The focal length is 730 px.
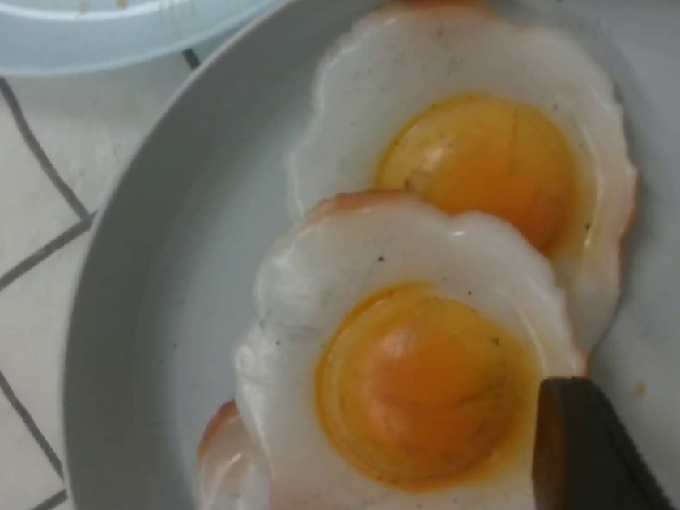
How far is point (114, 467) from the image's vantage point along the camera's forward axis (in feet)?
0.524

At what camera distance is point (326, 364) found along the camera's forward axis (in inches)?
5.57

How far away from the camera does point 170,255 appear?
160 millimetres

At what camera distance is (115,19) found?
0.161 metres

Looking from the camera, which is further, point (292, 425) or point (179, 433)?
point (179, 433)

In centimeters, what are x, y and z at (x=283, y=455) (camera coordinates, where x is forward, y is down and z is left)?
(14.6, 4.0, 1.1)

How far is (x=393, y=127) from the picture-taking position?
0.147 m

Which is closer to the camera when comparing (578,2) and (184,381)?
(578,2)

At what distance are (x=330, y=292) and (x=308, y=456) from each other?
0.033m

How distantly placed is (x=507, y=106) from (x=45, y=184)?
4.06 inches

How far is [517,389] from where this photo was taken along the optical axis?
136mm

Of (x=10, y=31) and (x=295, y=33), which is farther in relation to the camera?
(x=10, y=31)

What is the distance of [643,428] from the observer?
0.153 m

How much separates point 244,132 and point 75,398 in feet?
0.215

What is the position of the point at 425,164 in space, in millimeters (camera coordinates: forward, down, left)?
(145, -18, -17)

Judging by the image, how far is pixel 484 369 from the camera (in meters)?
0.134

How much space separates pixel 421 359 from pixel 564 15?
0.073m

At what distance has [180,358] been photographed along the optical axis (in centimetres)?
16.4

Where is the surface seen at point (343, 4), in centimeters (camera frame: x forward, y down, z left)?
(14.0, -4.8, -0.1)

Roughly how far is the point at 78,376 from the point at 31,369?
0.083ft
